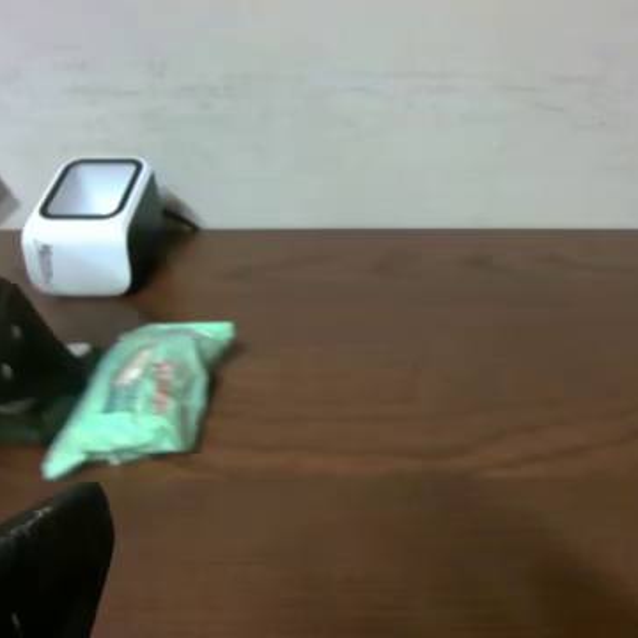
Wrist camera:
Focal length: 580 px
Operator: The gripper tips — how far from the mint-green packet? Measure in cm. Digits only.
Robot: 27.1
